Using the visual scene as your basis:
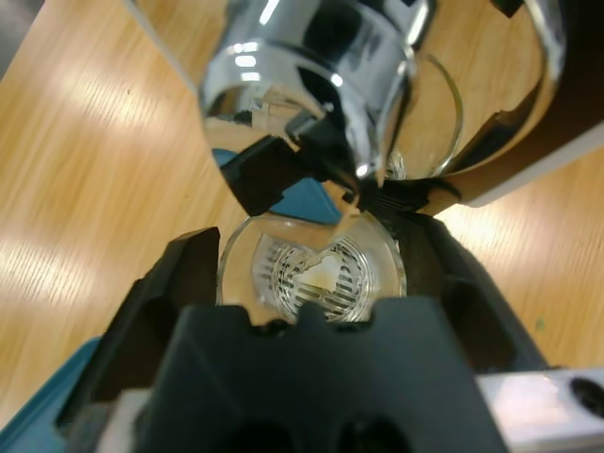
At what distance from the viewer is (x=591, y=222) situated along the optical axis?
199mm

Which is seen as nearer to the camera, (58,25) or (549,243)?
(549,243)

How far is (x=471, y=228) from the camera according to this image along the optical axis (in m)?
0.21

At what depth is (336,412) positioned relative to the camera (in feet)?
0.14

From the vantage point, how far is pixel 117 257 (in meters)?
0.23

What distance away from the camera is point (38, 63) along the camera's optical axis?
0.852ft

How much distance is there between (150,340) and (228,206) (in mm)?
162

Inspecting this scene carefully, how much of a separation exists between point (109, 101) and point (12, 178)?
0.374ft

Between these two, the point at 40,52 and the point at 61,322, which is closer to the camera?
the point at 61,322

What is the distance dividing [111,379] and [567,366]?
0.26 m

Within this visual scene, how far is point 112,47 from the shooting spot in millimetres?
253

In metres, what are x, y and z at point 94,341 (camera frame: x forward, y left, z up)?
(0.212, 0.163, -0.073)

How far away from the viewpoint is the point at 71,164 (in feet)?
0.80

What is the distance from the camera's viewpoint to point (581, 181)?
0.665 ft

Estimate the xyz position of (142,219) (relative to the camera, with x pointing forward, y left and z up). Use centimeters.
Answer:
(23.1, 13.7, 2.1)

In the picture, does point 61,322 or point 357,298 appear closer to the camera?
point 357,298

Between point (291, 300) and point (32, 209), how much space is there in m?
0.25
